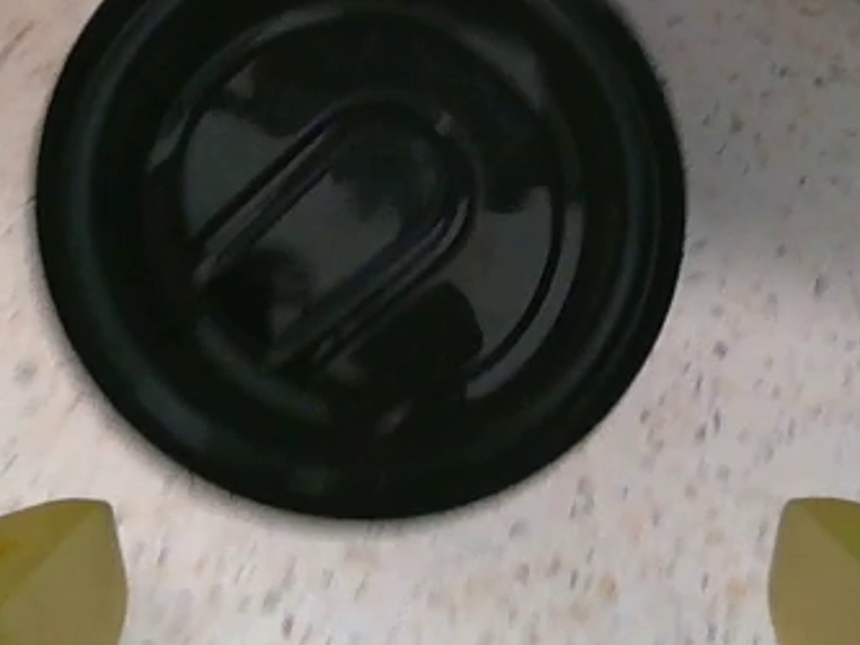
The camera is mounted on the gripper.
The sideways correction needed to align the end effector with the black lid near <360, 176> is 1.3 cm to the left.
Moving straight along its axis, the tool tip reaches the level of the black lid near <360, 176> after 8.2 cm.
